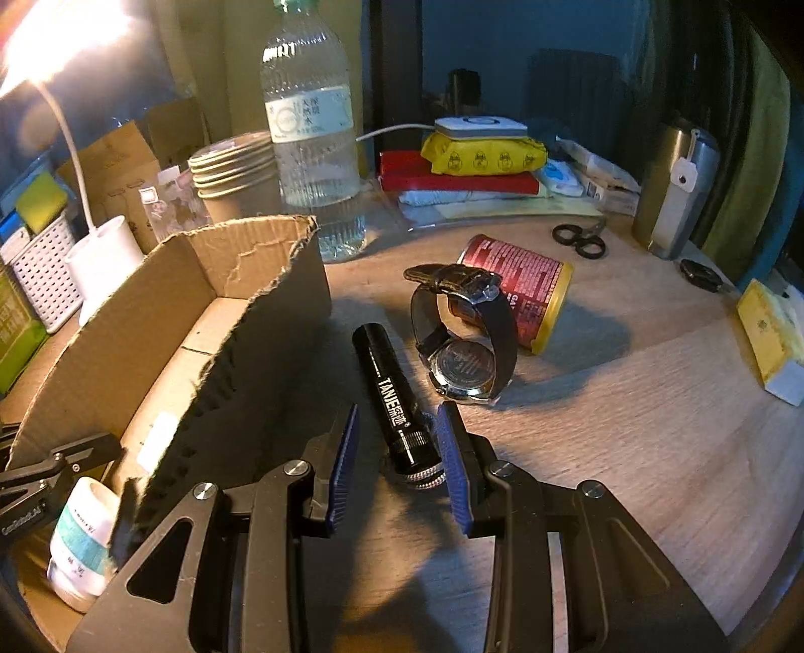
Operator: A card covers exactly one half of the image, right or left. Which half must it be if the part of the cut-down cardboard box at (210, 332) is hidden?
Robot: left
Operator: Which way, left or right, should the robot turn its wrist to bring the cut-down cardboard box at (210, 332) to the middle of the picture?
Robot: left
